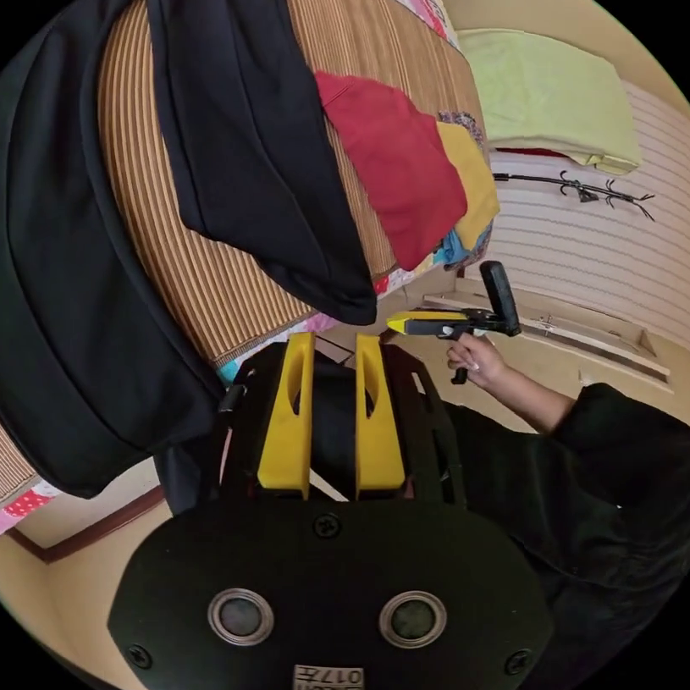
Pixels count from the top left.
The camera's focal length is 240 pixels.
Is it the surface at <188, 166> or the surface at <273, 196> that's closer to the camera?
The surface at <188, 166>.
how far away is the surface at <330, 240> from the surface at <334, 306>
Approximately 3 inches.
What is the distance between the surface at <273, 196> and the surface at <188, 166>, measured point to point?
Approximately 4 inches.
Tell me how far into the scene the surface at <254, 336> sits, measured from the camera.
Approximately 10 inches.
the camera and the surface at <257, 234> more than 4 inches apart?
Yep.
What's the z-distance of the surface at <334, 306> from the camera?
Approximately 11 inches.
